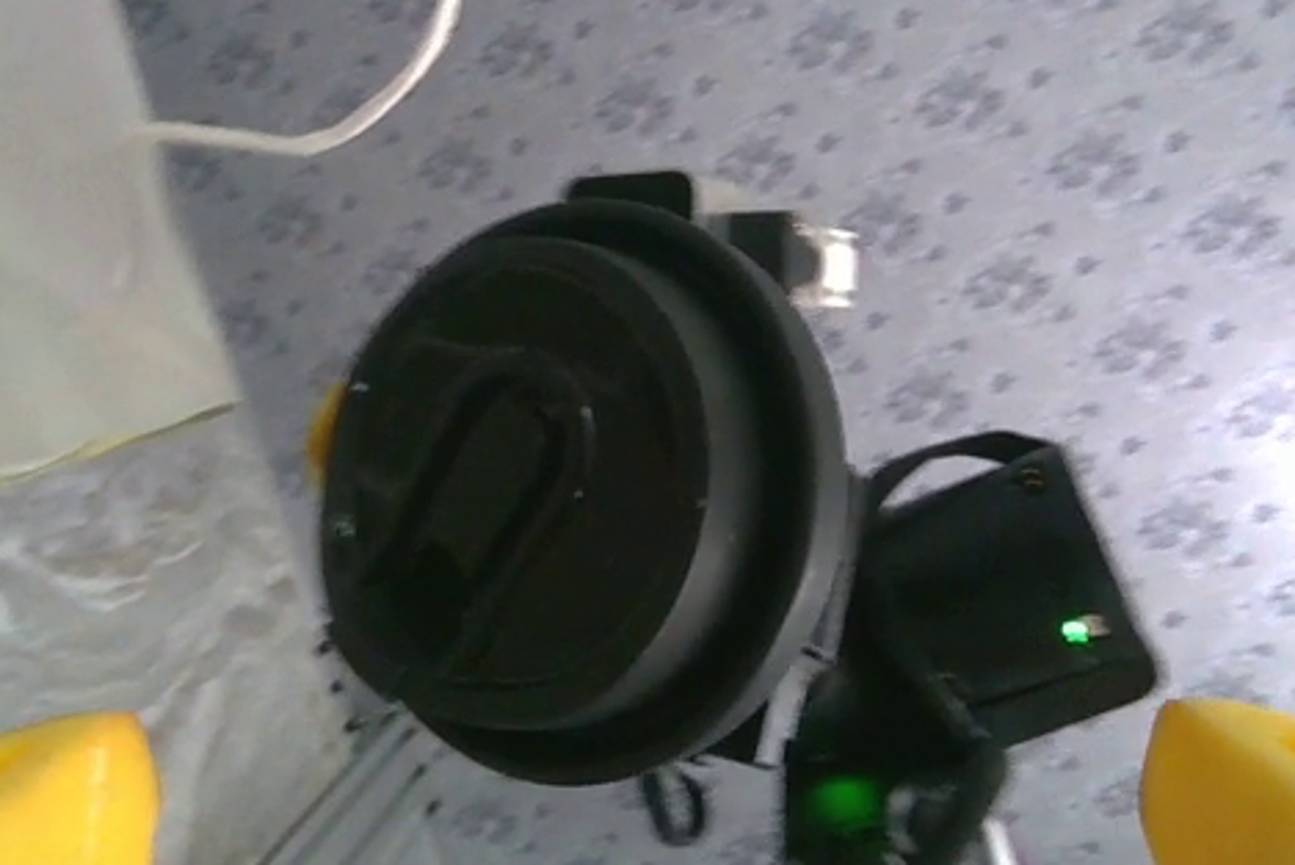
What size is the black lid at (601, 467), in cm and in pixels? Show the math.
Actual size ≈ 7.8 cm
Edge pixels: (426, 722), (744, 260)
Size in the image = √((744 - 426)² + (722 - 260)²) = 561 px
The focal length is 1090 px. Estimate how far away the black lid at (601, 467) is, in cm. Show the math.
Depth = focal length × actual size / size in the image = 1090 × 7.8 / 561 = 15.2 cm
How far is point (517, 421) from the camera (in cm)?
15.6
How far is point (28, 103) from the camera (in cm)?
26.6
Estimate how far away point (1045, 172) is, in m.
0.652
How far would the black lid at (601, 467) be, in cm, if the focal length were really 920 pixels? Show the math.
Depth = focal length × actual size / size in the image = 920 × 7.8 / 561 = 12.8 cm
